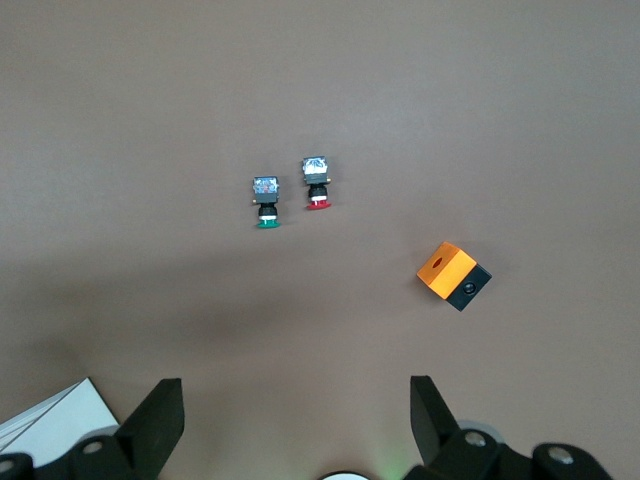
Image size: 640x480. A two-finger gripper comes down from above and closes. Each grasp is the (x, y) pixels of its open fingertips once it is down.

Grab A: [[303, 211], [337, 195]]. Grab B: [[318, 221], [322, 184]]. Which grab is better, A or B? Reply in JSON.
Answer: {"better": "A", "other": "finger_hits_object"}

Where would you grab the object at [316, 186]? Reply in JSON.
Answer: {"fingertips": [[300, 185], [336, 178]]}

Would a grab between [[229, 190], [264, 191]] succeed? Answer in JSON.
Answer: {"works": false, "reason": "finger_hits_object"}

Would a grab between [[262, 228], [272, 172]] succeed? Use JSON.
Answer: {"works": true}

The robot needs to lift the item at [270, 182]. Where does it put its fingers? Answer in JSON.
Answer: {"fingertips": [[251, 201], [285, 200]]}

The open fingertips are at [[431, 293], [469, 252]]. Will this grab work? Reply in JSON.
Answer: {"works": true}

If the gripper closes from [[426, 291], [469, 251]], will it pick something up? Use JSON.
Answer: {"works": true}

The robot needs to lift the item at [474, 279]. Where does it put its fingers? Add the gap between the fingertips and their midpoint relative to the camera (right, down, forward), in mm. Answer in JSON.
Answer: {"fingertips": [[433, 295], [476, 257]], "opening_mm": 88, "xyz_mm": [203, 54, 595]}

